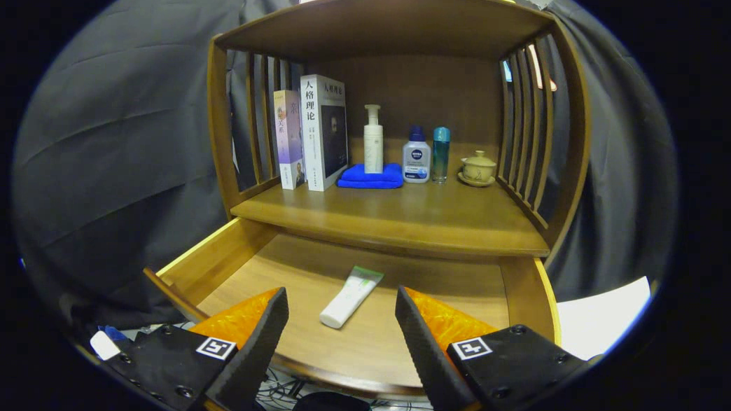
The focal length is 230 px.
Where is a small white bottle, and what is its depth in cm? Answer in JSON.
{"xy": [417, 152], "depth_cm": 45.9}
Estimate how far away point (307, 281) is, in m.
0.365
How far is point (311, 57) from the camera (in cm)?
47.7
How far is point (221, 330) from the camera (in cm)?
8.0
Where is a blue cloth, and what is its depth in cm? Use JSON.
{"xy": [356, 178], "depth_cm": 47.1}
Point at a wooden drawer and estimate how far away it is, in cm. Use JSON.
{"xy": [253, 259], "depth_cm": 42.3}
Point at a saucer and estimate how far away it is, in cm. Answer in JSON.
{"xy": [470, 182], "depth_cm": 45.2}
